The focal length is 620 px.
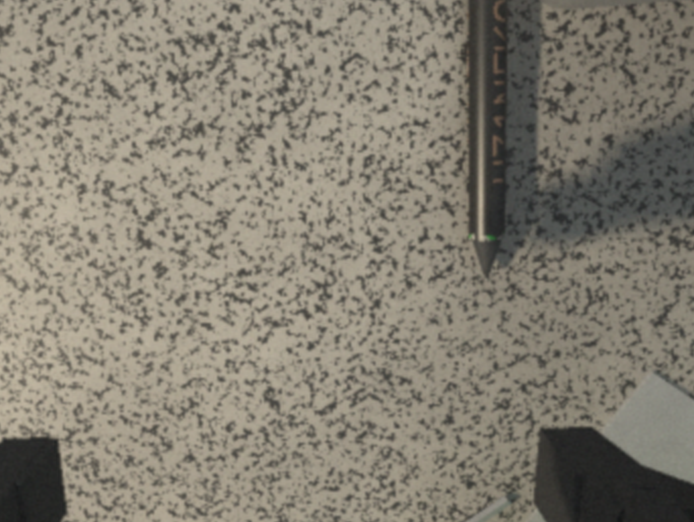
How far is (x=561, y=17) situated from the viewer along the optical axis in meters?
0.214

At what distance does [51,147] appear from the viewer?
0.675ft

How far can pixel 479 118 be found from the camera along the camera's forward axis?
0.207 metres

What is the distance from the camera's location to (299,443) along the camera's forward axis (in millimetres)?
236

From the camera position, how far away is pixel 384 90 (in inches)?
8.37

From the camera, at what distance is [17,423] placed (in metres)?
0.224

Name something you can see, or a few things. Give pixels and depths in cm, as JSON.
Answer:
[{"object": "marker", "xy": [488, 63], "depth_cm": 20.2}]

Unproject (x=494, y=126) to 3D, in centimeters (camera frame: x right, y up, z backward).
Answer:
(4.7, 4.3, -20.6)

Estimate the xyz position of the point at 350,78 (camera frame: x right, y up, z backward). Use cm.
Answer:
(0.0, 6.0, -21.1)

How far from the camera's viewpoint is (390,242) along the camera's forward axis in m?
0.223

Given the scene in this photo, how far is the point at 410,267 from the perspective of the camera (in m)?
0.226
